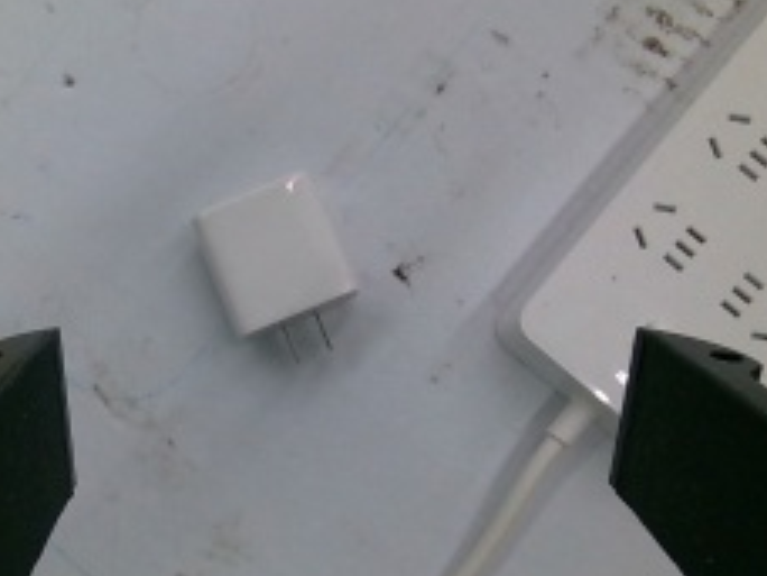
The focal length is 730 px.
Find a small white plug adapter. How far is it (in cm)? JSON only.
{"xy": [277, 261], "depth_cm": 26.3}
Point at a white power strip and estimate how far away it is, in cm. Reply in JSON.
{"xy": [758, 220], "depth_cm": 25.3}
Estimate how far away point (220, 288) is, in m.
0.268
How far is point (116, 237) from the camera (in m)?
0.289
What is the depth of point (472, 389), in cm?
28.1
